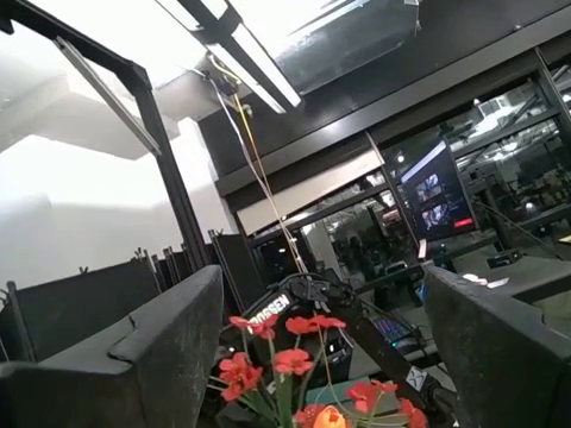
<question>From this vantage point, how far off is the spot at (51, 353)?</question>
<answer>2.09 meters.</answer>
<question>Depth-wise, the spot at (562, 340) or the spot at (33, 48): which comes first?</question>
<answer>The spot at (562, 340), by the look of it.</answer>
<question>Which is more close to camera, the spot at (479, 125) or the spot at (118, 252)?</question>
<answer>The nearer one is the spot at (118, 252).</answer>
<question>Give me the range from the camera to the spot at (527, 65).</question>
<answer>Roughly 3.41 meters.</answer>
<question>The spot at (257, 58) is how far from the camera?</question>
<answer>1.99 meters or so.</answer>
